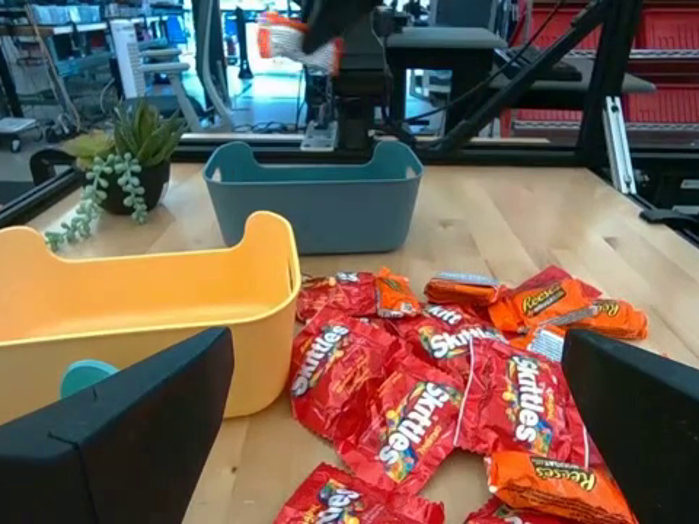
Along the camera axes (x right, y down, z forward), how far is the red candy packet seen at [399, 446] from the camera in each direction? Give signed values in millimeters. (19, 95, 251)
